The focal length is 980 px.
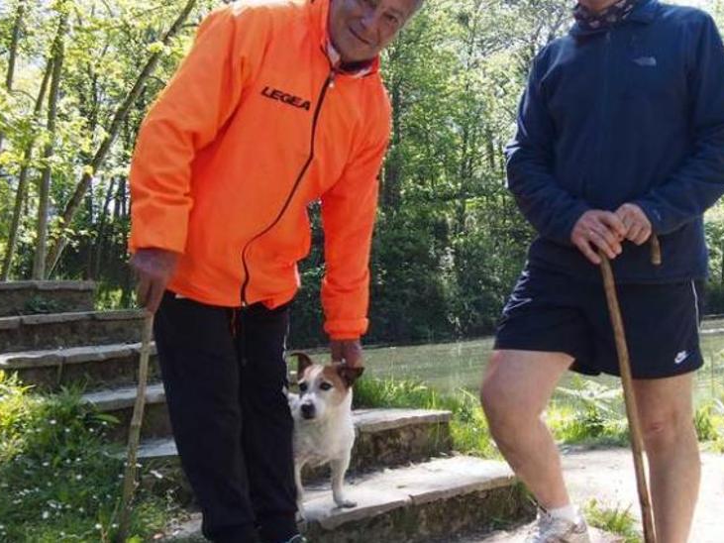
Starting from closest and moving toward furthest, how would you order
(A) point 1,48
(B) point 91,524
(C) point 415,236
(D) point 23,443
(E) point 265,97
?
1. (E) point 265,97
2. (B) point 91,524
3. (D) point 23,443
4. (A) point 1,48
5. (C) point 415,236

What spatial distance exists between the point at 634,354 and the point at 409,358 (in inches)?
662

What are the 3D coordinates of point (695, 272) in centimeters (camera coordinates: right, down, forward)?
(89, 0, 255)

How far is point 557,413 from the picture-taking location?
7.31m

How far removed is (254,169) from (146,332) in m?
0.55

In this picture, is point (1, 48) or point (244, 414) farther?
point (1, 48)

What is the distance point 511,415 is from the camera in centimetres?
246

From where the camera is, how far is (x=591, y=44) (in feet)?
8.62

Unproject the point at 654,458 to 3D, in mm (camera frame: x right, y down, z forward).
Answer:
(789, 506, 2584)

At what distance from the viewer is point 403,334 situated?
25.3m

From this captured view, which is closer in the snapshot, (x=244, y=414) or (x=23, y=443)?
(x=244, y=414)

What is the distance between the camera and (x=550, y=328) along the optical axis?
252 cm

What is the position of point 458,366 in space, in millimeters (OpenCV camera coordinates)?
(1619, 1594, 16421)

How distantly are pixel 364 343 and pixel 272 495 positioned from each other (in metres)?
22.0

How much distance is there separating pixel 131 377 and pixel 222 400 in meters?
2.29

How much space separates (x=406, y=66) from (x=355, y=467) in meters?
25.4

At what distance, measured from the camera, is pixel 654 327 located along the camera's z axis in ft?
8.07

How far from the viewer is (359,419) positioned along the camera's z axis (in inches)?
161

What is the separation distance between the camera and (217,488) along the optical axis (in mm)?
2538

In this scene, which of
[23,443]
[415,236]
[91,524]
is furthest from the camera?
[415,236]

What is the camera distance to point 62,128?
9.31 m

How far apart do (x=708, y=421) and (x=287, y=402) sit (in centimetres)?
425

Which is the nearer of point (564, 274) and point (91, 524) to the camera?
point (564, 274)
